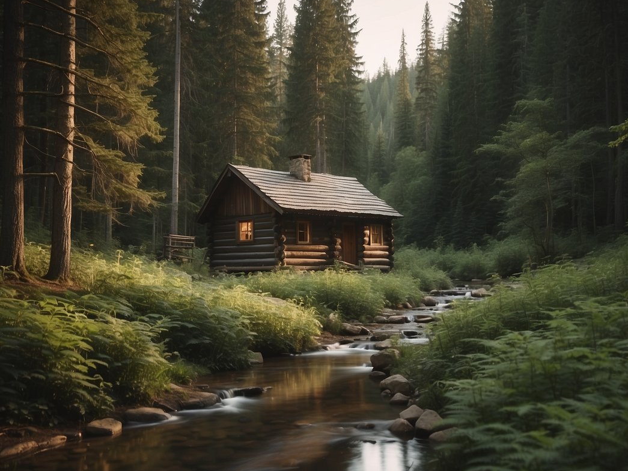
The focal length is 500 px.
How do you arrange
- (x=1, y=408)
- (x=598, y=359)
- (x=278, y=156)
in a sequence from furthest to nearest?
(x=278, y=156) > (x=1, y=408) > (x=598, y=359)

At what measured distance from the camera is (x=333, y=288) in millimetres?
17010

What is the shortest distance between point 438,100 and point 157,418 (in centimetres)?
5773

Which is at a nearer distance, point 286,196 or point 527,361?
point 527,361

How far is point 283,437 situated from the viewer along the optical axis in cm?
655

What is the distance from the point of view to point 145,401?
7.67 meters

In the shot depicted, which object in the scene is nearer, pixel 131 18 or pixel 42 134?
pixel 131 18

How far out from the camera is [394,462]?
18.5ft

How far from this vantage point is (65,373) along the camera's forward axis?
625cm

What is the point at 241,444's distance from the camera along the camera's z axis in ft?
20.6

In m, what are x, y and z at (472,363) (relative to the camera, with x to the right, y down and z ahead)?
(1.82, 1.46, 5.70)

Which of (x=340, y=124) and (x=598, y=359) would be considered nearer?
(x=598, y=359)

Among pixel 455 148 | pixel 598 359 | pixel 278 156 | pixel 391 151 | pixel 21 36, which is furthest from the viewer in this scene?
pixel 391 151

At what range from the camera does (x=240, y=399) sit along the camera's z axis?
336 inches

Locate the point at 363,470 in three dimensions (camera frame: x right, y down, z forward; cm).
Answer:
(54, 255, 541)

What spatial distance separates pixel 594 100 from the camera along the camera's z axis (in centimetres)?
3018

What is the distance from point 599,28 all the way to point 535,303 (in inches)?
992

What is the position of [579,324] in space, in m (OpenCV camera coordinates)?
(3.34, 1.12, 6.26)

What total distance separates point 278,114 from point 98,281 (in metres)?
33.6

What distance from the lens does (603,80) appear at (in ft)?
94.4

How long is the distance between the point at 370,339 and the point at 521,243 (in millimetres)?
19474

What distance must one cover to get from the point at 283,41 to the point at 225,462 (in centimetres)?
7207

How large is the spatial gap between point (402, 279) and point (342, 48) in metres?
28.1
